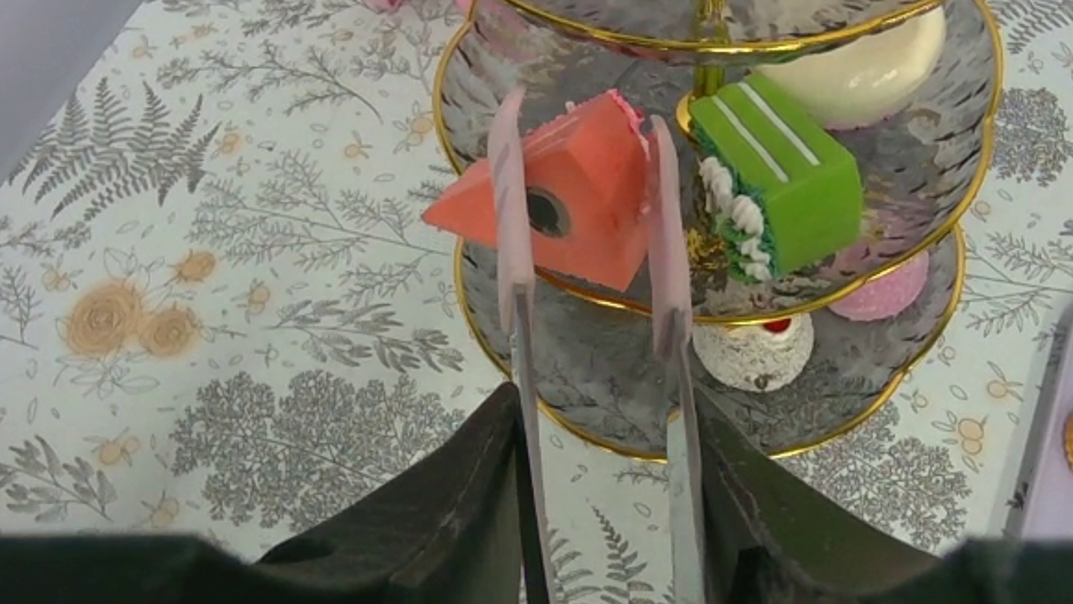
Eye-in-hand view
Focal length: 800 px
If the green cake were pushed sideways until it fit snugly against the bottom tier, which way would it travel in the photo, right or left?
A: right
B: left
Answer: B
To get the green cake out of the picture by the shortest sideways route, do I slide it left or right?
A: right
B: left
Answer: A
If a horizontal line swept up the image from its bottom edge, which would it touch first, the bottom tier or the green cake?
A: the bottom tier
B: the green cake
Answer: A
Sorting the green cake and the bottom tier by pixel row counted from the top, largest first, which ends up first in the list: the green cake or the bottom tier?
A: the green cake
B: the bottom tier
Answer: B
